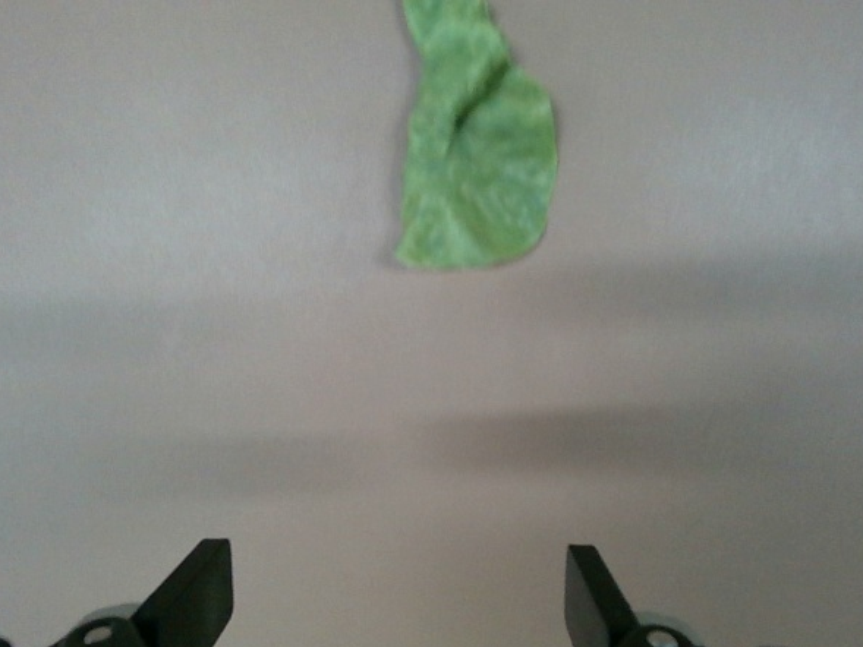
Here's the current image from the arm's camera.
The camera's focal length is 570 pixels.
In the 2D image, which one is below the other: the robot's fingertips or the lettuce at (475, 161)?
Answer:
In the 2D image, the robot's fingertips are below the lettuce at (475, 161).
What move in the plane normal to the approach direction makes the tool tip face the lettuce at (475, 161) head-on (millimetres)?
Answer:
30 mm to the right and 148 mm up to line up with the lettuce at (475, 161).
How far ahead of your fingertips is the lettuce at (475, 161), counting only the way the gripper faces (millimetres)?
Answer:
It's 129 mm.
